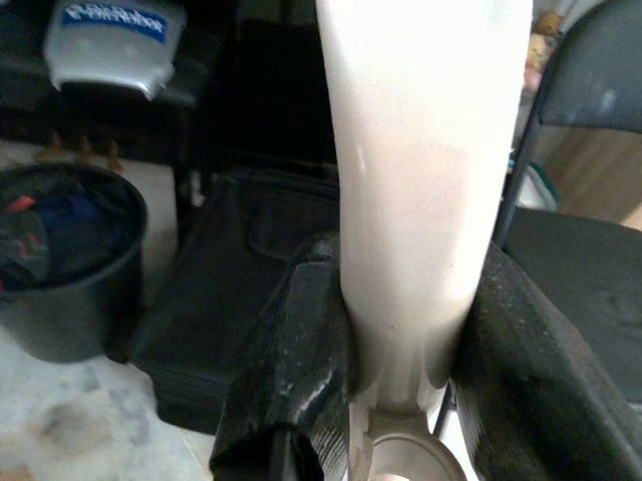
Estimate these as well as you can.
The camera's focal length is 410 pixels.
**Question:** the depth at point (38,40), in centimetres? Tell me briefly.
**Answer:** Depth: 58.0 cm.

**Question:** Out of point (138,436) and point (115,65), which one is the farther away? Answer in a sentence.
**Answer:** Point (138,436) is farther.

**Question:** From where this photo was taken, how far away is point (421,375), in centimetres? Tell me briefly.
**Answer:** 6.8 cm, roughly.

